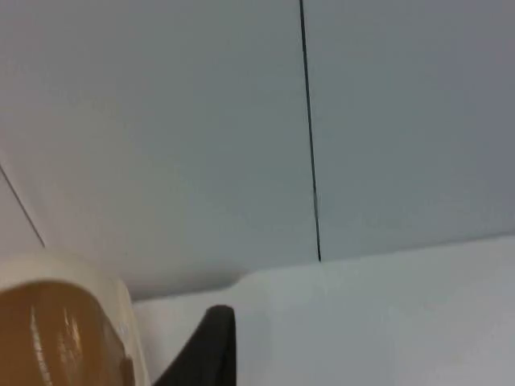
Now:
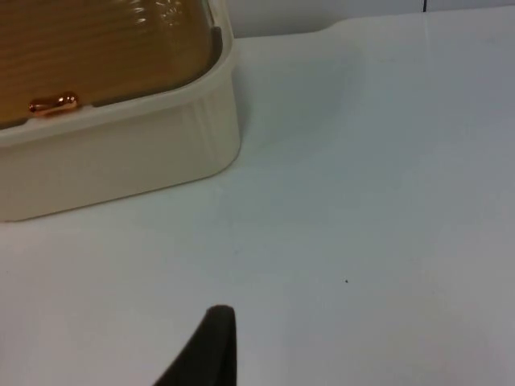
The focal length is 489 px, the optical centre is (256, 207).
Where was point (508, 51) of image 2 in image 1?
[398, 307]
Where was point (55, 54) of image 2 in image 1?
out of view
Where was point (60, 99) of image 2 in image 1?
out of view
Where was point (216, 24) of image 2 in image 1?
[126, 352]
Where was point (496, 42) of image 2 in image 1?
[386, 296]
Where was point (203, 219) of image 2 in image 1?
out of view
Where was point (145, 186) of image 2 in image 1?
out of view
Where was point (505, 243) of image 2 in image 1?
out of view
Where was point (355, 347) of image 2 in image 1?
out of view
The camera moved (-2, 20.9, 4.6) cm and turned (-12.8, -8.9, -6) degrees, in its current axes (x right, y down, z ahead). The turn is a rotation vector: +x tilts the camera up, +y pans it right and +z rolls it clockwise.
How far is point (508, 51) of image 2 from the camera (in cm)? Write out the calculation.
Same point in image 1: (398, 307)
Lens distortion: small
With the camera's turn undone = (398, 307) rotated by (12.8, 8.9, 6) degrees = (474, 218)
Parallax in y = 218 − 51 = 167 px
Pixels from centre = 218 − 207 = 11 px
Depth = (focal length × move down − pixels from centre × move ahead) / parallax = (489 × 20.9 − 11 × 4.6) / 167 = (10220.1 − 50.6) / 167 = 10169.5 / 167 = 60.9 cm
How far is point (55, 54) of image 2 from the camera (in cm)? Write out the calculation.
Same point in image 1: out of view, so can't triangulate
Depth by eye ≈ 44.1 cm
